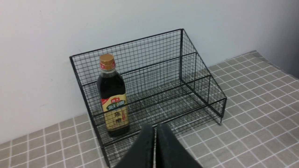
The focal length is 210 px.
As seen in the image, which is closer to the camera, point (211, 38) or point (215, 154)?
point (215, 154)

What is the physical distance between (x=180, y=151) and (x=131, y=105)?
632mm

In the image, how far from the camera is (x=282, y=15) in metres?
0.895

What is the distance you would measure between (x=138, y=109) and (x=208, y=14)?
0.401 meters

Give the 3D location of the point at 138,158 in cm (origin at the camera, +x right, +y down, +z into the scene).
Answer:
(-0.5, 2.7, 7.9)

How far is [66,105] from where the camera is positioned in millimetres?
674

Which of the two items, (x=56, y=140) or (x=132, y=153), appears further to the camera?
(x=56, y=140)

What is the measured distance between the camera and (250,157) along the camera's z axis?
0.542 metres

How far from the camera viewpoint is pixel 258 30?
2.902ft

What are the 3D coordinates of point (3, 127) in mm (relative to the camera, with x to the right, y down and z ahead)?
(-433, 120, 621)

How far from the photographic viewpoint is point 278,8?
2.822 feet

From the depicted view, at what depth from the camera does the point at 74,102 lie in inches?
26.84

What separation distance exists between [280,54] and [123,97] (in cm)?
90.5

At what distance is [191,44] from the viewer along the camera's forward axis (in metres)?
0.734

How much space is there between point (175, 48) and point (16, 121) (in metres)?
0.546

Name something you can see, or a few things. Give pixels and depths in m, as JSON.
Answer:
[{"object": "rack", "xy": [201, 93], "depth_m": 0.742}]

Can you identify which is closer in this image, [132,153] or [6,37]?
[132,153]

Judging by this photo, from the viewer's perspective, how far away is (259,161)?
0.532 metres
